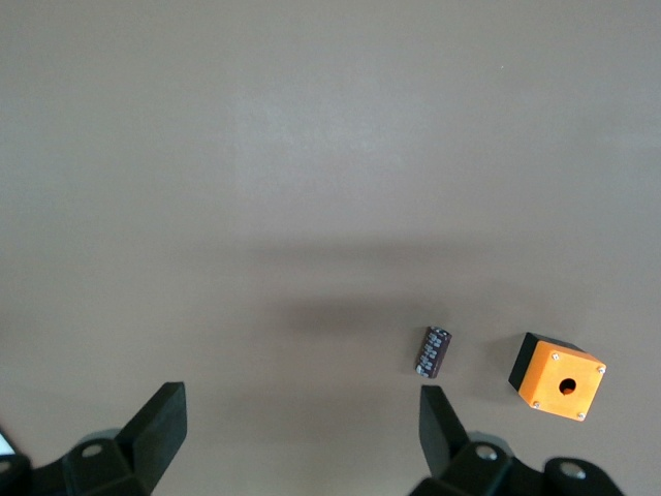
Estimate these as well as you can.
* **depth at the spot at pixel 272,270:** 523 mm
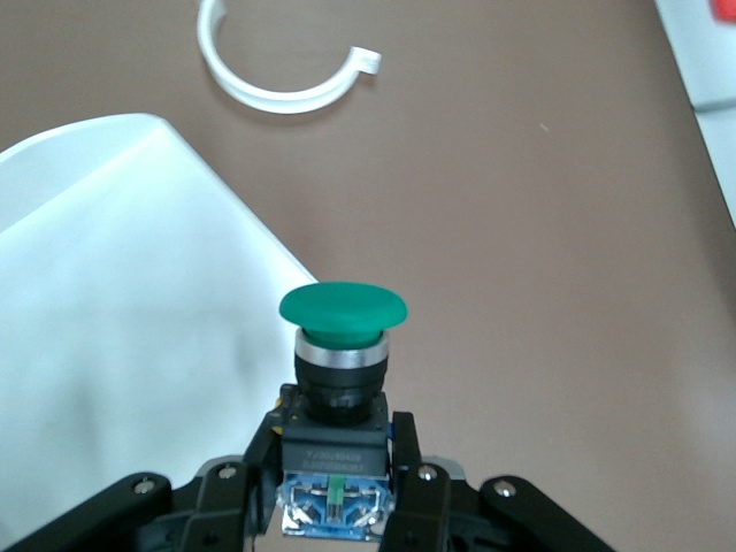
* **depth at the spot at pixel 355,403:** 132 mm
